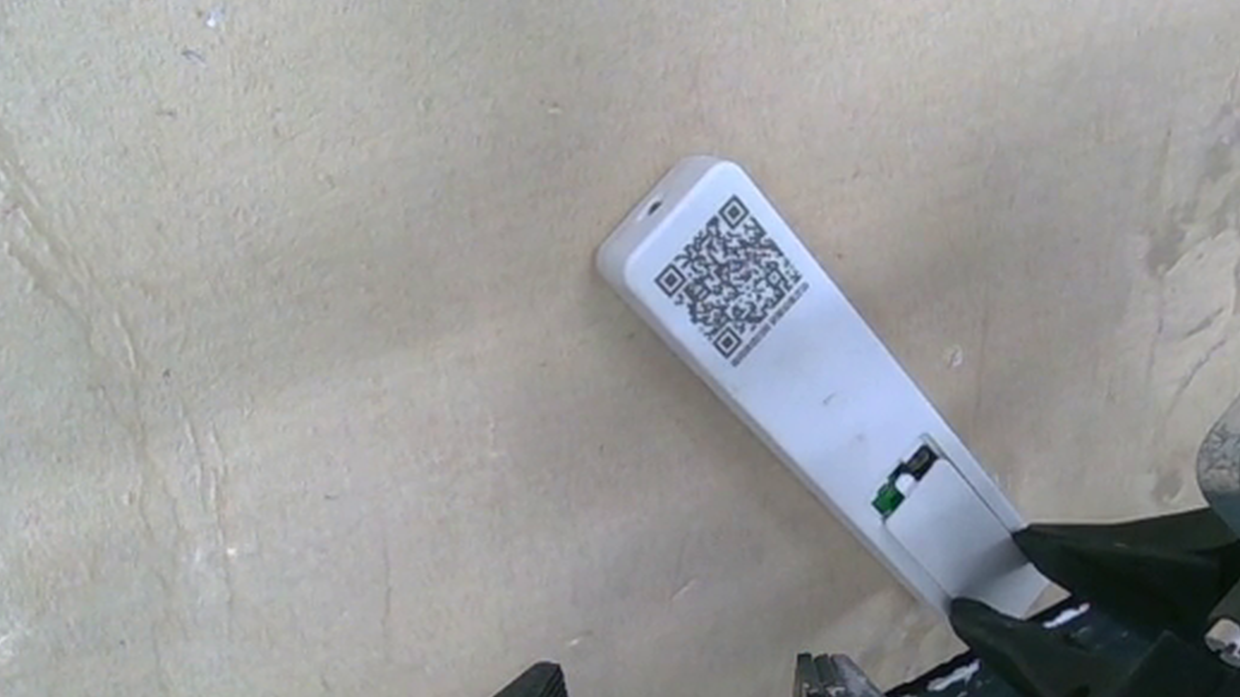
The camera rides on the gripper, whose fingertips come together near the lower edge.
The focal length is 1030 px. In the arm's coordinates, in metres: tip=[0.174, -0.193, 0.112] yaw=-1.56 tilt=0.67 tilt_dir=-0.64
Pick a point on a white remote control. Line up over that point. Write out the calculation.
White remote control: pixel (707, 262)
Going straight down, the gripper lands at: (513, 474)
Gap right in the picture ≈ 0.039 m
Gap up in the picture ≈ 0.049 m
Picture right, in the arm's axes = (cos(yaw), sin(yaw)) = (cos(-1.56), sin(-1.56)) = (0.011, -1.000)
Picture up, in the arm's axes = (-sin(yaw), cos(yaw)) = (1.000, 0.011)
Move = gap right · picture right + gap up · picture up = 0.039 · (0.011, -1.000) + 0.049 · (1.000, 0.011) = (0.049, -0.038) m
Target = tip + move = (0.174, -0.193) + (0.049, -0.038) = (0.223, -0.231) m
Length of the move = √(0.049² + (-0.038)²) = 0.062 m
Lined up already (within 0.02 m)? 0.062 ≥ 0.02, so no
